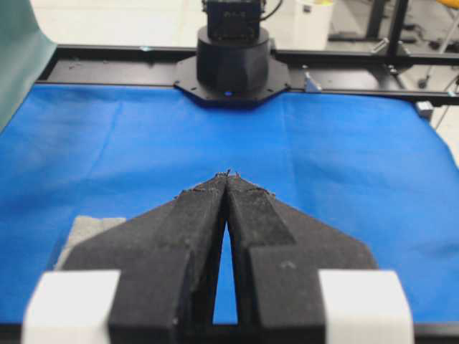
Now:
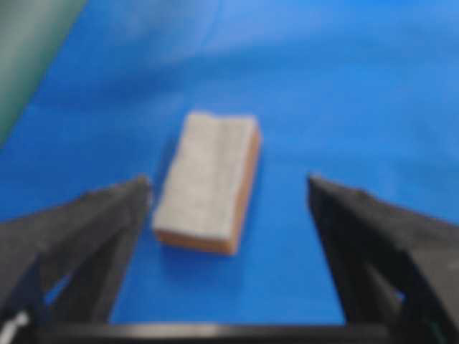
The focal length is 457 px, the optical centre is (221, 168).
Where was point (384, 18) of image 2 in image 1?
[220, 162]
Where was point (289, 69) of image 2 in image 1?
[153, 195]
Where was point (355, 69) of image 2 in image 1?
hidden
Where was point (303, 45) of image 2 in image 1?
[164, 179]
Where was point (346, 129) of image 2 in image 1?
hidden
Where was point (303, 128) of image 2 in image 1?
hidden
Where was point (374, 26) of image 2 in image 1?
[213, 167]
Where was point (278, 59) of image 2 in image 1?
[146, 189]
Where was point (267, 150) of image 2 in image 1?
hidden
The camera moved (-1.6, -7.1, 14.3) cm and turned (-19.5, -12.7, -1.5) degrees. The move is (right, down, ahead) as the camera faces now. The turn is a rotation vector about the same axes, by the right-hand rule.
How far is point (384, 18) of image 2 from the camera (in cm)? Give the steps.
Same point in image 1: (220, 162)
Lens distortion: small
With the camera's turn undone = (220, 162) rotated by (19.5, 12.7, 1.5) degrees = (330, -2)
Shift in x = 330 - 384 = -54 px
Pixels from centre = 330 - 221 = 109 px
Depth = (focal length * move right - pixels from centre * move ahead) / shift = (457 * (-1.6) - 109 * 14.3) / (-54) = (-731.2 - 1558.7) / (-54) = -2289.9 / (-54) = 42.4 cm
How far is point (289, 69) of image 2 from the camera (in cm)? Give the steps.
Same point in image 1: (153, 195)
Lens distortion: small
With the camera's turn undone = (153, 195) rotated by (19.5, 12.7, 1.5) degrees = (257, 35)
Shift in y = 35 - 69 = -34 px
Pixels from centre = 35 - 168 = -133 px
Depth = (focal length * move down - pixels from centre * move ahead) / shift = (457 * (-7.1) - (-133) * 14.3) / (-34) = (-3244.7 - (-1901.9)) / (-34) = -1342.8 / (-34) = 39.5 cm
